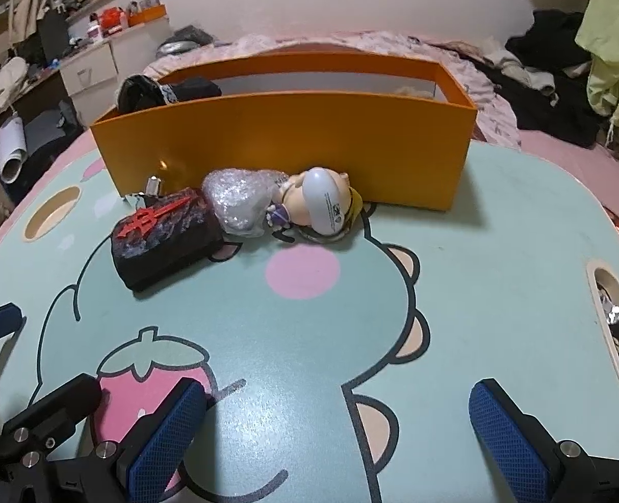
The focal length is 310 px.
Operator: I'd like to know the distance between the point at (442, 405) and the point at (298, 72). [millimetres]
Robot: 258
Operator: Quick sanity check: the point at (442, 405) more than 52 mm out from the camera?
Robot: Yes
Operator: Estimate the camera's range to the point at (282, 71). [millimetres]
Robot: 238
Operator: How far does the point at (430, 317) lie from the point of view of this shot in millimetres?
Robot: 126
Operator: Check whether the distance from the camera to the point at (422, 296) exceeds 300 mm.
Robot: No
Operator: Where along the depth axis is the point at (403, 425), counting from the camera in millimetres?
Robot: 95
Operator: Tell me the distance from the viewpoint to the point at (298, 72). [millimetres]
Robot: 237
